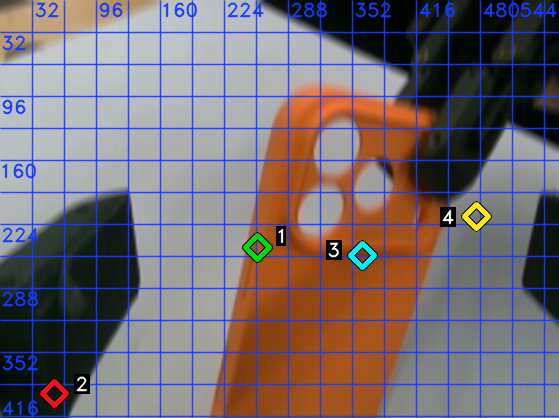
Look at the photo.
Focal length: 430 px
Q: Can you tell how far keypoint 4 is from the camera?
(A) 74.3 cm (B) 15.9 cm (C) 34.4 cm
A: C
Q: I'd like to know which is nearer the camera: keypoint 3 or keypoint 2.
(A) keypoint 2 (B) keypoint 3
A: A
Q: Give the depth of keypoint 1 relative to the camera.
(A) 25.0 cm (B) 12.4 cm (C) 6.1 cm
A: B
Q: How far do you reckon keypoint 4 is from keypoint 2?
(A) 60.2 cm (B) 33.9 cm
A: B
